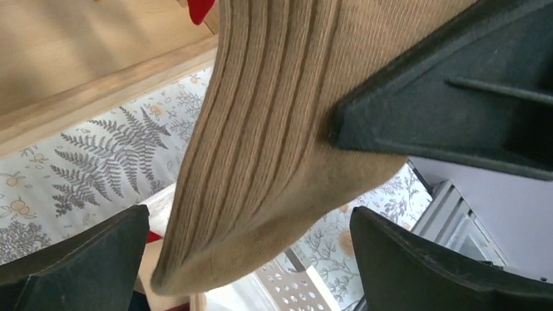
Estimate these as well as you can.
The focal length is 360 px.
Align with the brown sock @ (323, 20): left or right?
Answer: My answer: right.
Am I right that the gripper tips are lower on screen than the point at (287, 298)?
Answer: No.
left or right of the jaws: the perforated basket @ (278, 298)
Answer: My answer: right.
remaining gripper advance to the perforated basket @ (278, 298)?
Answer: About 6.6 cm.
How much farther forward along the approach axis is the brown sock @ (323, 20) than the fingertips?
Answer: Looks like 0.7 cm.
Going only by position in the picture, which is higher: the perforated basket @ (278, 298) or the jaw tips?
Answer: In the picture, the jaw tips appear higher than the perforated basket @ (278, 298).
